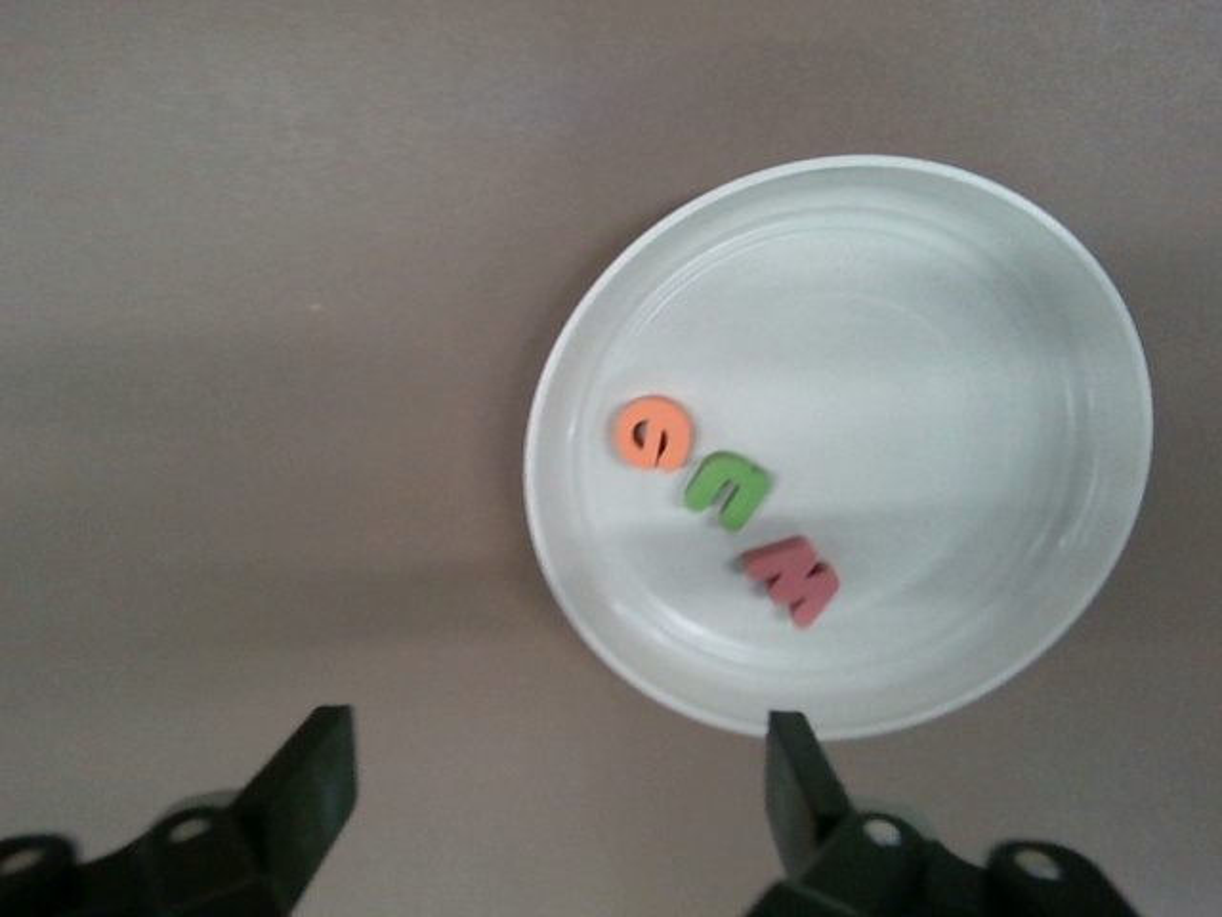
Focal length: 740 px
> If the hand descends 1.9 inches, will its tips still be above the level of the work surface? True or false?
True.
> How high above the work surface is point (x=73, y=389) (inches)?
0.0 inches.
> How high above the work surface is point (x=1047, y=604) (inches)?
0.7 inches.
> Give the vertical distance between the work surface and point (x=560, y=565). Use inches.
0.8 inches.
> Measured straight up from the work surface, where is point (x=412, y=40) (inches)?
0.0 inches.
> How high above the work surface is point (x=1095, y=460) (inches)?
0.7 inches.
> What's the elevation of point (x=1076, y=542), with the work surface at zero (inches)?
0.7 inches.
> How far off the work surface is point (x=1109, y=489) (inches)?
0.8 inches.
